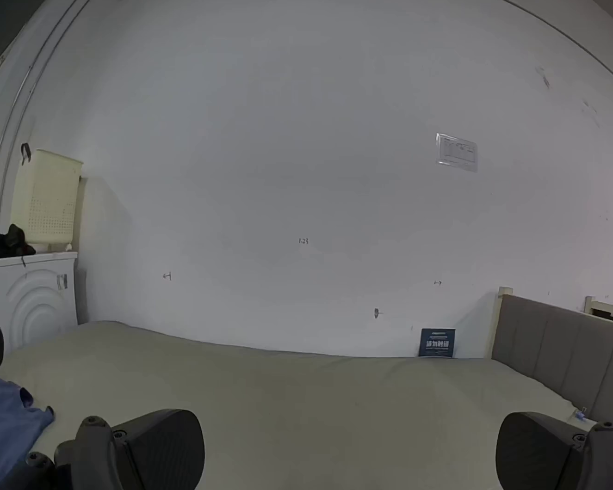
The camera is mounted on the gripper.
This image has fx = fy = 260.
**How far away from the viewer does the spot at column 365, row 182 sit? Reply in plain English.**
Maybe 110.6 cm.

**How far away does the spot at column 253, row 180 sit from the point where this was shot? Reply in plain English.**
It's 114.2 cm away.

**Depth to the spot at column 489, row 285, please. Reply in plain English.**
103.6 cm from the camera.

**Checking: how far is the spot at column 228, row 194 from my camera right now? Reply in plain English.**
Somewhere near 114.7 cm.

**How far does the spot at column 167, row 296 lie from the point of view of this shot? Reply in plain English.**
The camera is 114.8 cm from the spot at column 167, row 296.

